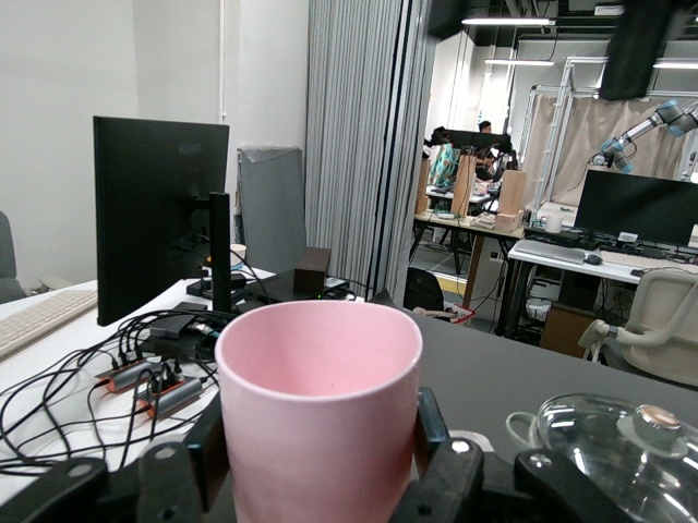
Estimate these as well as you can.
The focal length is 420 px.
1. depth of the pink cup at pixel 319,421
(in millimetres)
I'd say 100 millimetres.
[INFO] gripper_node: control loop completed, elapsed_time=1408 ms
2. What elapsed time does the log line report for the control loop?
The log line reports an elapsed time of 1408 ms.
3. I want to know how far pixel 470,496 is from the camera. (in millimetres)
Roughly 89 millimetres.
4. Let me know the depth of pixel 331,489. (in millimetres)
The depth is 106 millimetres.
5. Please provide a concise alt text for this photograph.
A robotic gripper's view of an office workspace with desks, monitors, tangled cables and kitchenware in the foreground.
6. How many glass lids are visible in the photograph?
One glass lid.
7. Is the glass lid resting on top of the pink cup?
No, the glass lid is located to the right of the pink cup.
